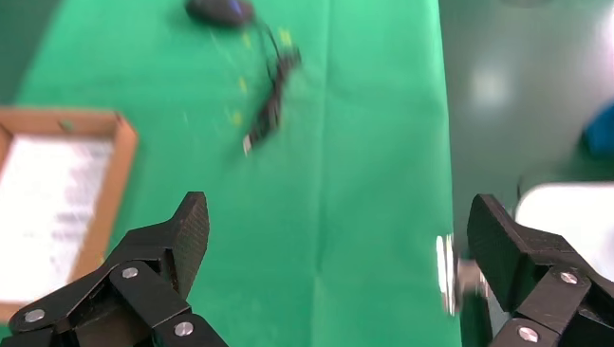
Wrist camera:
From the look of it, the point at x=51, y=313 is 0.093 meters from the camera.
In terms of distance to the camera, between the point at x=550, y=329 and the point at x=110, y=238 the larger belongs to the point at x=110, y=238.
Relative to the camera, the point at x=149, y=213 sits at a depth of 0.473 meters.
